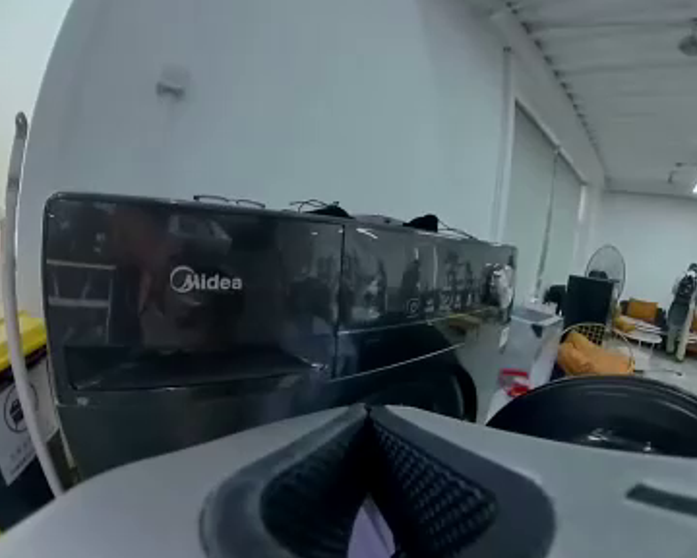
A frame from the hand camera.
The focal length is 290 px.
camera distance: point column 368, row 28 less than point column 121, row 252? (yes/no) -> No.
camera distance: point column 337, row 227 less than point column 473, row 159? (yes/no) -> Yes.
camera distance: point column 328, row 403 less than point column 566, row 152? (yes/no) -> Yes.
